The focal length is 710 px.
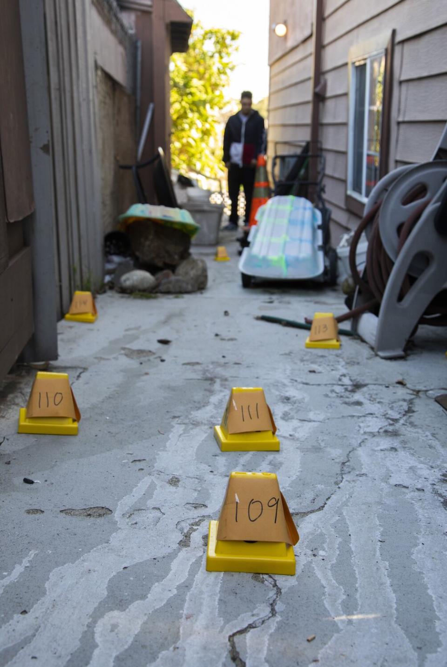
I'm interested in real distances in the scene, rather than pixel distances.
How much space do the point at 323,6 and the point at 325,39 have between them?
1.43 ft

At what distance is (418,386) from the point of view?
369cm

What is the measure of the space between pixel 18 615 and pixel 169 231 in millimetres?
5641

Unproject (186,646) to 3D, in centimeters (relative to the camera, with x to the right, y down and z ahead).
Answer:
(-9, 74, 167)

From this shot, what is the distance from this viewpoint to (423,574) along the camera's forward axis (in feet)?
6.54

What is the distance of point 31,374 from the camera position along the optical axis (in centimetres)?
384

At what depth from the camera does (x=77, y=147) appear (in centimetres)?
556

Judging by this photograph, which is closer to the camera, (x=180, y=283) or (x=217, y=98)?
(x=180, y=283)

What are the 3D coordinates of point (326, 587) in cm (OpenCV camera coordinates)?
(28, 69, 193)

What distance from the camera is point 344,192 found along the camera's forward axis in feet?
27.1

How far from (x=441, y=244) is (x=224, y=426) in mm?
1777

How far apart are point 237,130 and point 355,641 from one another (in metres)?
9.10

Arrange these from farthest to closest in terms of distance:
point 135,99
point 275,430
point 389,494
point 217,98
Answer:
point 217,98 > point 135,99 > point 275,430 > point 389,494

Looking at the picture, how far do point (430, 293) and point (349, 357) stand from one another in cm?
61

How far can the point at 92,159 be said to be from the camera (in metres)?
6.10

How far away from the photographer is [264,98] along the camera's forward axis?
27.5 metres

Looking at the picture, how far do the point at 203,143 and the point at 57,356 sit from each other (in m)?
12.7

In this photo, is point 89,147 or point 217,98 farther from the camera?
point 217,98

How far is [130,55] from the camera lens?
9148 millimetres

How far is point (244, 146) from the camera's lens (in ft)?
32.7

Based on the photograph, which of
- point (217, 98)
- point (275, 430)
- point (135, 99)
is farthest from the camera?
point (217, 98)

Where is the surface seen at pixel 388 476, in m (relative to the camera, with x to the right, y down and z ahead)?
(0.61, 0.53, 2.62)

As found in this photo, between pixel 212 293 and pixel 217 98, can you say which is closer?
pixel 212 293
